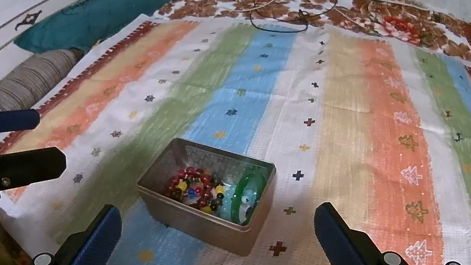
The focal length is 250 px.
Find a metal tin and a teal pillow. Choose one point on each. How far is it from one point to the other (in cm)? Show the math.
Metal tin: at (180, 154), depth ≈ 34.8 cm
Teal pillow: at (113, 5), depth ≈ 85.4 cm
Difference across the image ≈ 67.8 cm
Depth difference = 85.4 - 34.8 = 50.6 cm
Total distance = √(difference across the image² + depth difference²) = √(67.8² + 50.6²) = 84.6 cm
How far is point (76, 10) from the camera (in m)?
0.814
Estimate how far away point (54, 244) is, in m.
0.280
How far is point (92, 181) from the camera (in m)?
0.367
